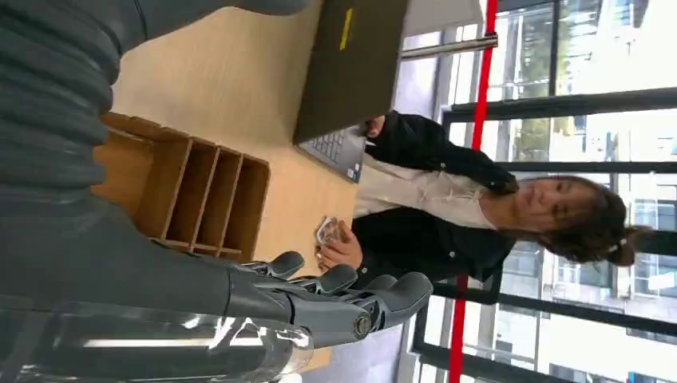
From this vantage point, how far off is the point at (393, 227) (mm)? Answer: About 990 millimetres.
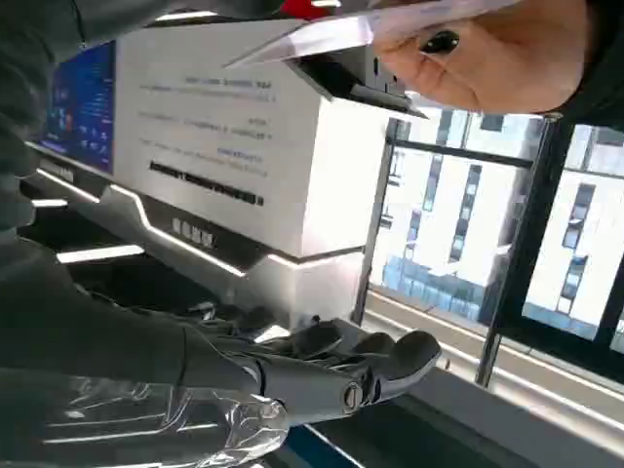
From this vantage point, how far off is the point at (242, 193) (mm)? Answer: About 3857 millimetres.
